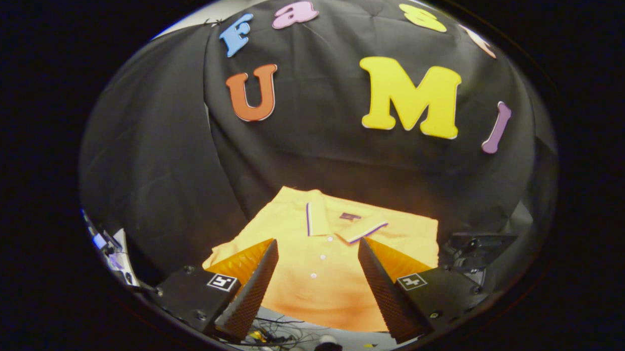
(1) I'd like the distance from the camera to the small purple tag @ (349,215). Tell me briefly.
Solution: Approximately 290 millimetres.
(2) How far apart, point to point, are the small purple tag @ (349,215) and the black-and-white square marker @ (221,282)? Answer in a sentence.
Solution: They're about 263 millimetres apart.
(3) Estimate how far the spot at (226,128) lies from the spot at (375,66) in the physical scene. Answer in a sentence.
Solution: The distance is about 848 millimetres.
(4) quick check: the shirt @ (321,266) or the black-and-white square marker @ (221,282) closer to cam? Answer in a sentence.
Solution: The black-and-white square marker is closer.
